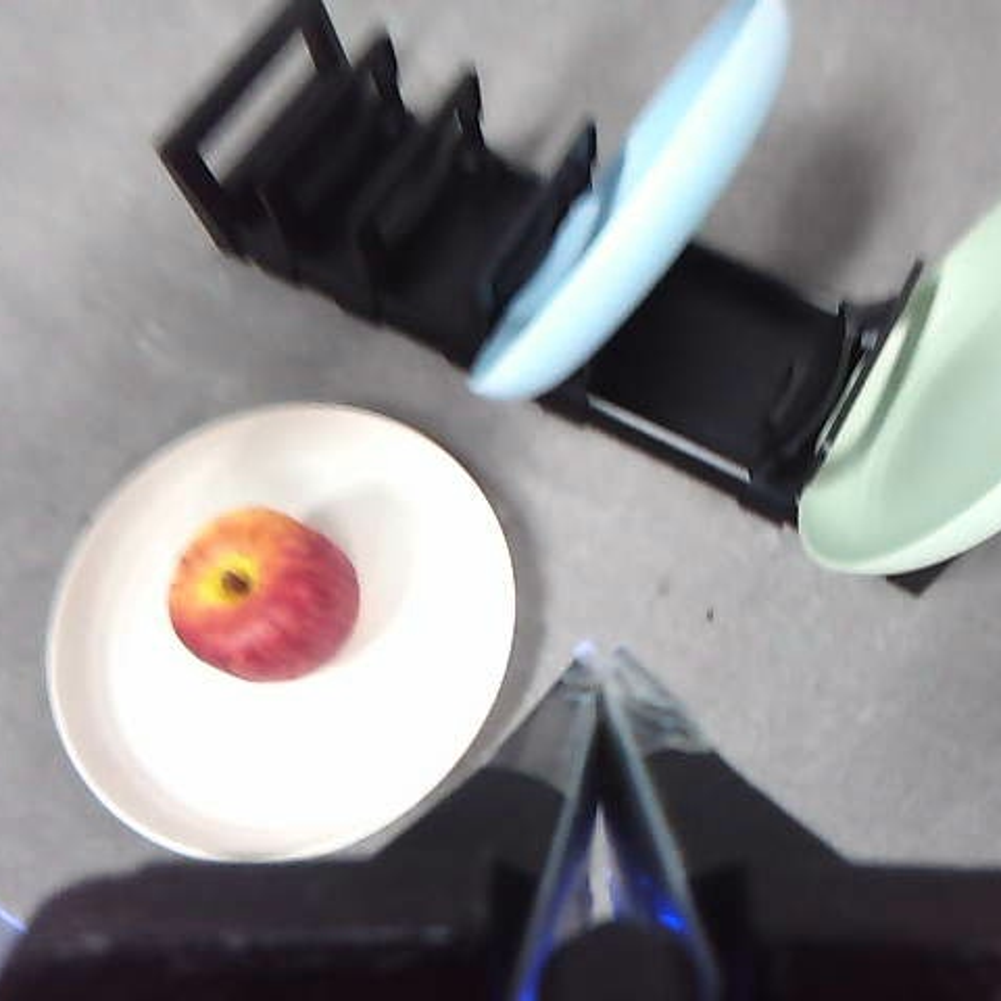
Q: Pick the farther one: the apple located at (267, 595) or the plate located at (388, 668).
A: That would be the plate.
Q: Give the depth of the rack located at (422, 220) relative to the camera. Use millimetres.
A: The camera is 489 mm from the rack located at (422, 220).
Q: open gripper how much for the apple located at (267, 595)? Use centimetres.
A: Something like 7.2 cm.
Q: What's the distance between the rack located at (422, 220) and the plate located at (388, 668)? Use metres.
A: About 0.231 m.
